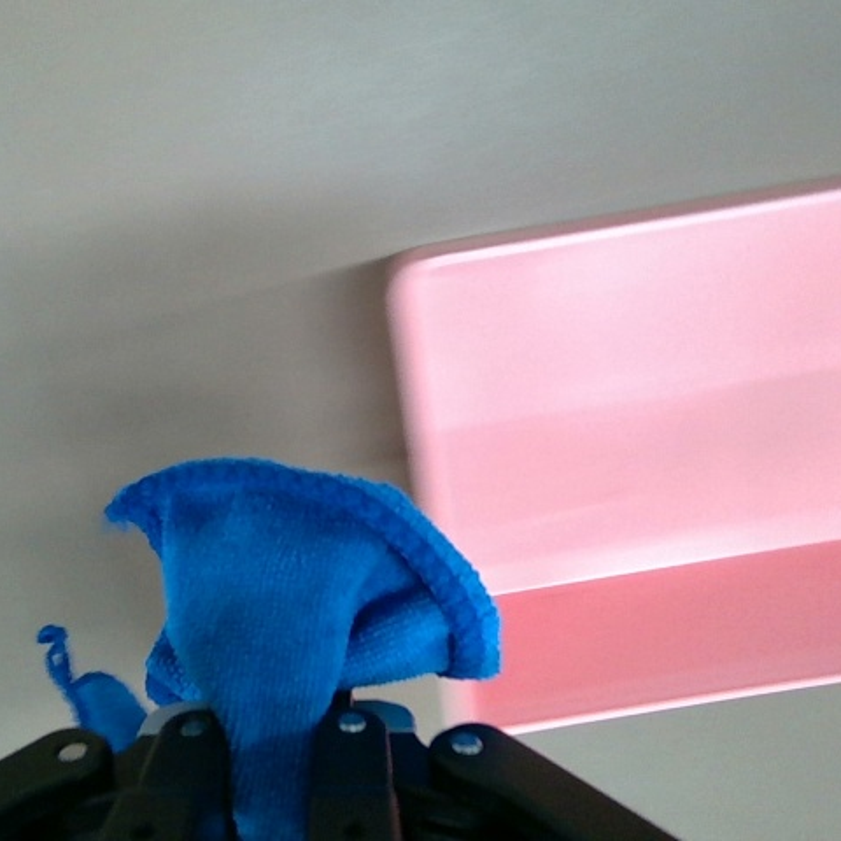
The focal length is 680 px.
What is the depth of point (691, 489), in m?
0.400
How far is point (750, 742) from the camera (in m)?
0.475
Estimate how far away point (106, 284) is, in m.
0.343
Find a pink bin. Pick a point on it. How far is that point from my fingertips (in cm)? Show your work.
Where the fingertips would meet: pixel (288, 670), depth ≈ 16.4 cm
Pink bin: pixel (643, 438), depth ≈ 38.6 cm
Forward = object depth − fingertip depth = 38.6 − 16.4 = 22.2 cm
Right of the fingertips ≈ 18.8 cm
Down from the fingertips ≈ -5.1 cm
Distance = √(forward² + right² + down²) = √(22.2² + 18.8² + (-5.1)²) = 29.5 cm
